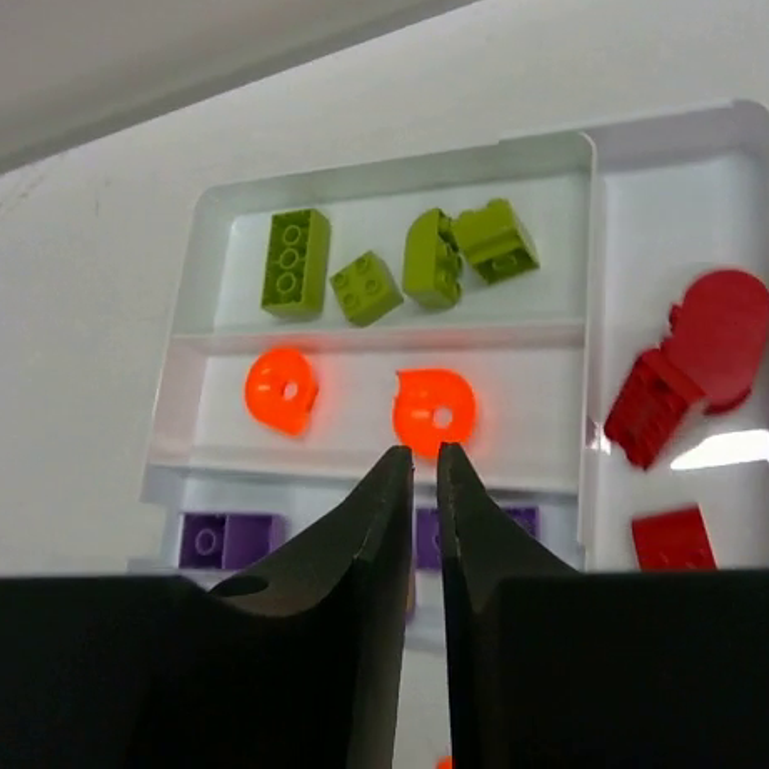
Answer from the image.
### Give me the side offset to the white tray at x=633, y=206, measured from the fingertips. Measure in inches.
4.1 in to the right

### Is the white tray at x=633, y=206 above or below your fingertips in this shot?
above

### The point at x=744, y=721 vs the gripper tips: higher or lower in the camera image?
lower

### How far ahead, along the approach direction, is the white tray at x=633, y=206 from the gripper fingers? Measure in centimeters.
21.3 cm

